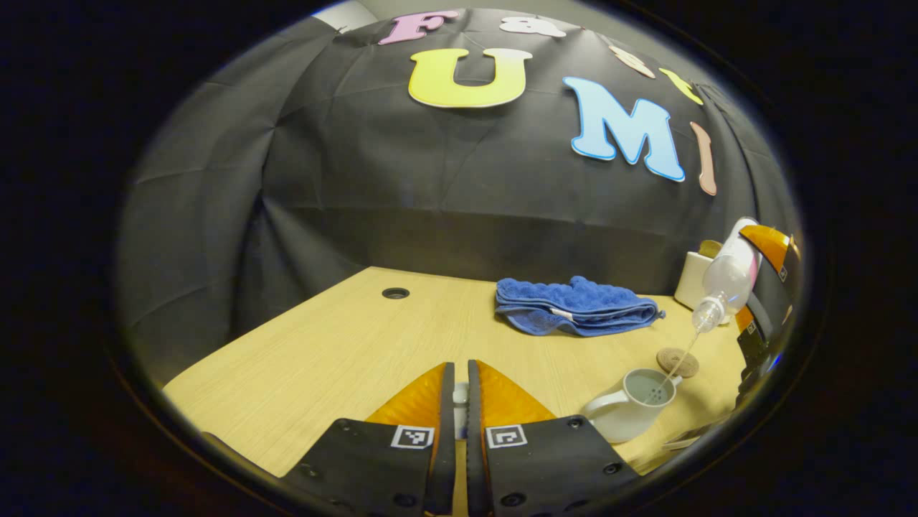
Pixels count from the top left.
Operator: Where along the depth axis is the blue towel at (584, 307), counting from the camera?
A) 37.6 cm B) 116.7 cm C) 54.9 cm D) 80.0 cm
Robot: A
